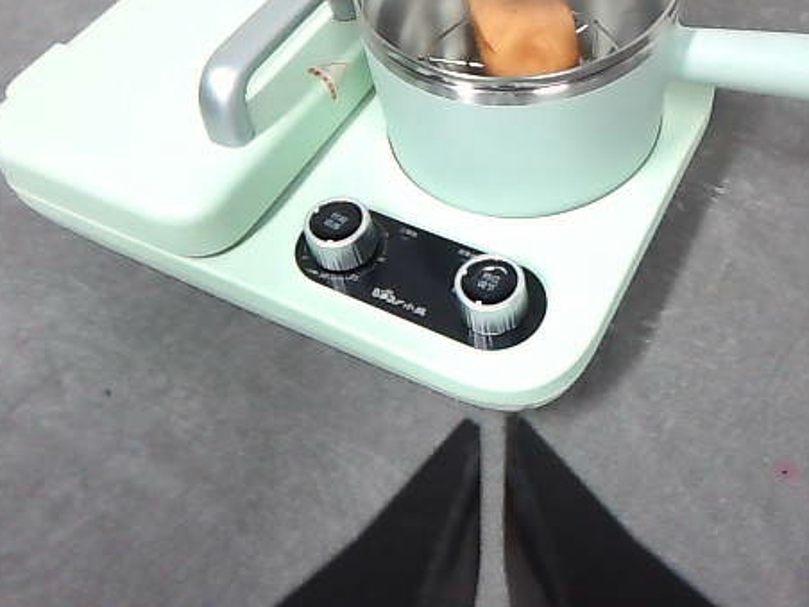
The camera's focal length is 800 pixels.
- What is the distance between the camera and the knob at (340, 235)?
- 38.8 cm.
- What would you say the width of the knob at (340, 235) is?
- 3.3 cm.
